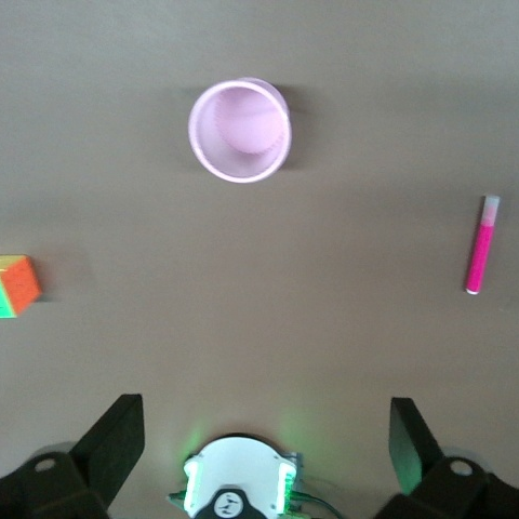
How far in front of the end effector tip, along its axis, is the pink marker? I need it in cm. Answer in a sentence.
Along the gripper's pointing direction, the pink marker lies ahead of the fingertips by 35.4 centimetres.
From the wrist cam's point of view, where is the pink marker relative to the gripper's aim, horizontally and vertically? I need it in cm. Answer in a sentence.
To line the gripper up with the pink marker, it should move 24.6 centimetres to the right and 7.1 centimetres up.
